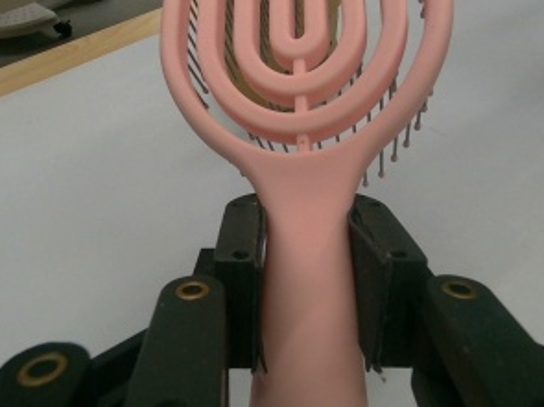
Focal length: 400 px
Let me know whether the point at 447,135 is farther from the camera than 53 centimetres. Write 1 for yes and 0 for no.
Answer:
0
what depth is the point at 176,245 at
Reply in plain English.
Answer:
From the viewpoint of this photo, the point at 176,245 is 21.7 centimetres away.
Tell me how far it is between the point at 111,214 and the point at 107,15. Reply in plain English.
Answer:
The Euclidean distance from the point at 111,214 to the point at 107,15 measures 179.3 centimetres.
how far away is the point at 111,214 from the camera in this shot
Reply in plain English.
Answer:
Looking through the camera, the point at 111,214 is about 23.4 centimetres away.
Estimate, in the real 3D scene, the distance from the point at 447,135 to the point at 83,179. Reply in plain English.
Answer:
The distance of the point at 447,135 from the point at 83,179 is about 23.5 centimetres.
